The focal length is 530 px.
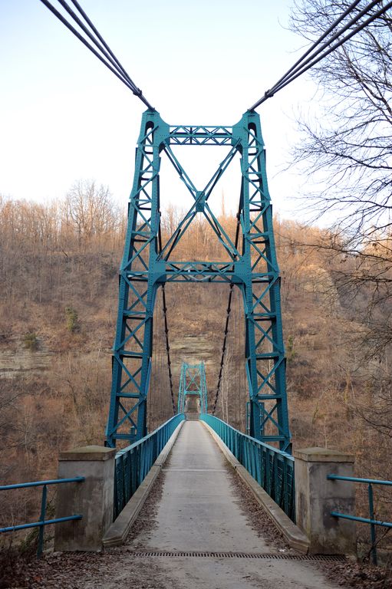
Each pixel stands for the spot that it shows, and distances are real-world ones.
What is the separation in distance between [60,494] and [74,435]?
122ft

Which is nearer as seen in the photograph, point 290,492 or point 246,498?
point 290,492

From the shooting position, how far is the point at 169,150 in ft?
48.0

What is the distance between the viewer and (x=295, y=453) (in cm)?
602

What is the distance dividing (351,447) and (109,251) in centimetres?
5673

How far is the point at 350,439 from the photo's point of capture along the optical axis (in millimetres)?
30578

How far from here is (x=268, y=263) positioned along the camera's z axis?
44.7 ft

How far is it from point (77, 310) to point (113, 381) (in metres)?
53.2

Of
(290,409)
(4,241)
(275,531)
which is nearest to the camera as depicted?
(275,531)

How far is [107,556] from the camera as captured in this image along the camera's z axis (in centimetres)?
523

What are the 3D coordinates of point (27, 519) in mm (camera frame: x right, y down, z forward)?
(-7573, 10103, 23781)

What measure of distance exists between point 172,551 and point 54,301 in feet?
210

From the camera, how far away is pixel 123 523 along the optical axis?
6.11m

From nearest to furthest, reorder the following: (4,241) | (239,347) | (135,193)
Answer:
(135,193), (239,347), (4,241)

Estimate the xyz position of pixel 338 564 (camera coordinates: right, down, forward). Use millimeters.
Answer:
(1359, 2568, 5047)

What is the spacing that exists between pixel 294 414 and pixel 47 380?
75.9 feet

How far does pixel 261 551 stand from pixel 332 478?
42.5 inches

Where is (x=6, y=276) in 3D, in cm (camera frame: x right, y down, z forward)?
(-2556, -243, 7150)

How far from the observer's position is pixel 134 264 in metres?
70.1

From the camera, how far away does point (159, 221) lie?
14.5 metres

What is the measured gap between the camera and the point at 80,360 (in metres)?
54.1

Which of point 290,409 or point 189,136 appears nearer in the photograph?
point 189,136

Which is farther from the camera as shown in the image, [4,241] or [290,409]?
[4,241]
